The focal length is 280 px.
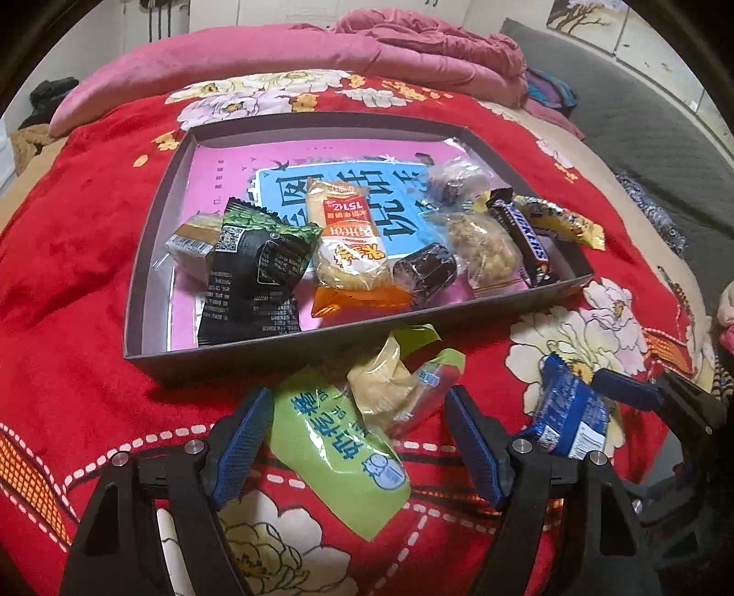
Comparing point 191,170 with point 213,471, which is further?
point 191,170

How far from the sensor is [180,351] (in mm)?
91

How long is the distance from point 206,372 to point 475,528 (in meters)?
0.14

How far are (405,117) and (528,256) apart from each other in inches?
7.84

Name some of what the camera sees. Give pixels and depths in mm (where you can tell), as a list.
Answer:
- yellow-wrapped snack (390, 390): 110 mm
- red blanket (69, 257)
- tray (152, 229): 127 mm
- green packet (340, 459): 104 mm

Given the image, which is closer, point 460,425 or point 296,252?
point 460,425

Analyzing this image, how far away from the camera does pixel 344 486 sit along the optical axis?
9.8 cm

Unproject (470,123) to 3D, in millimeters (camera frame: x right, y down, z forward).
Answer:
(159, -278, 321)

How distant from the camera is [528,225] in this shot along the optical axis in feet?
0.60

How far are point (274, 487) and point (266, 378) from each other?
4.8 cm

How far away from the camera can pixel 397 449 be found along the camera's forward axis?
0.12m

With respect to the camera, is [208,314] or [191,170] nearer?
[208,314]

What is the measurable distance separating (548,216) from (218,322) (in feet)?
0.78

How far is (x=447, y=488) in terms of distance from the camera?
0.11 metres

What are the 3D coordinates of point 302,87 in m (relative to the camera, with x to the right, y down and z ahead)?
(-0.089, -0.343, 0.319)

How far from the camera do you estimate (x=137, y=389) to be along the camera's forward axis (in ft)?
0.33

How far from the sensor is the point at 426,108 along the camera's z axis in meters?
0.30

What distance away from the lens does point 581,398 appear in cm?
12.2
